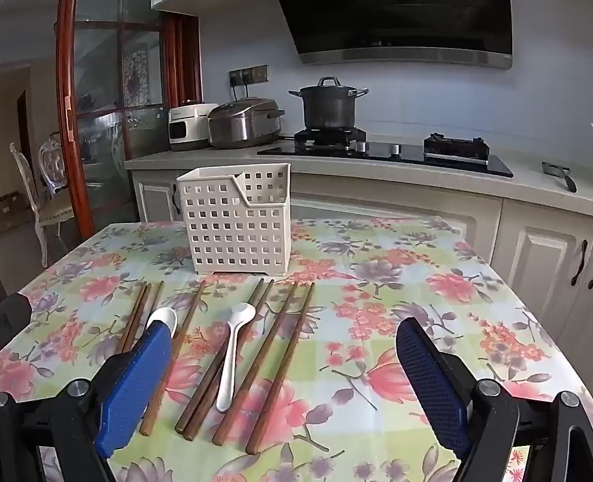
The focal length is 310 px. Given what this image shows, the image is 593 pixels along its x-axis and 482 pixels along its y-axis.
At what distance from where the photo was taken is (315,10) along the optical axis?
1.012m

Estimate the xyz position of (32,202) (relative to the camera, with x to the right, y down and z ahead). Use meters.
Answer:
(-2.174, -0.319, 1.898)

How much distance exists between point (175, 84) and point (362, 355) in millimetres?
1857

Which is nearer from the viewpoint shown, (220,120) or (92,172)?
(220,120)

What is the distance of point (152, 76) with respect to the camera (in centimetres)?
151.4

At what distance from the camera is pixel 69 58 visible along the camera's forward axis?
989mm

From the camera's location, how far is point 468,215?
0.709 meters

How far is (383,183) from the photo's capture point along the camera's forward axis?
798 millimetres

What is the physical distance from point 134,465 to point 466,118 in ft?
4.610

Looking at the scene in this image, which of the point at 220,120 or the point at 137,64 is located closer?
the point at 220,120

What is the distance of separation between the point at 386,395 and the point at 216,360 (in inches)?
6.55

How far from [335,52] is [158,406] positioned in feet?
4.416

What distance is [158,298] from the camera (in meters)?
0.394

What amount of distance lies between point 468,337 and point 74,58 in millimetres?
1786

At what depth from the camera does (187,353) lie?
0.302 meters

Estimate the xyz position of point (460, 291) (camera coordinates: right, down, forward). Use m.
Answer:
(0.228, 0.070, 0.390)

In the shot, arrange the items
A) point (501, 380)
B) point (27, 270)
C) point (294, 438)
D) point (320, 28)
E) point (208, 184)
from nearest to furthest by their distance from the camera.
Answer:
1. point (294, 438)
2. point (501, 380)
3. point (208, 184)
4. point (320, 28)
5. point (27, 270)

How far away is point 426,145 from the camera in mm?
893

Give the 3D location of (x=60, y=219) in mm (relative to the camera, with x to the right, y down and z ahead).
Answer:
(-1956, -180, 2060)

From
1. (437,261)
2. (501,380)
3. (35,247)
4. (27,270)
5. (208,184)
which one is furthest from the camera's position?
(35,247)

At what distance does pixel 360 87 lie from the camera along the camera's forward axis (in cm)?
125.8

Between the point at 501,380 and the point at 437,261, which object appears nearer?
the point at 501,380

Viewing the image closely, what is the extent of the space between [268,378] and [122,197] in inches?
63.80
